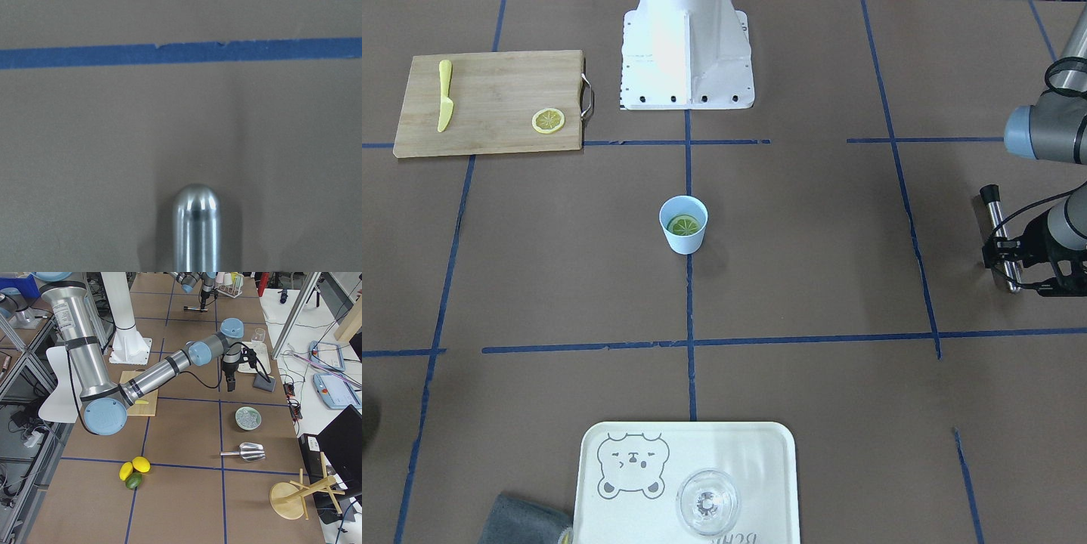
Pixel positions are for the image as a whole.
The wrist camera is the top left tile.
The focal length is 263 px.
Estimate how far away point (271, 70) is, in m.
0.132
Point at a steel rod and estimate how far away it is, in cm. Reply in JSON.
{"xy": [196, 227], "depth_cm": 13.0}
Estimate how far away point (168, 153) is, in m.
0.140
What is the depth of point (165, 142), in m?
0.139
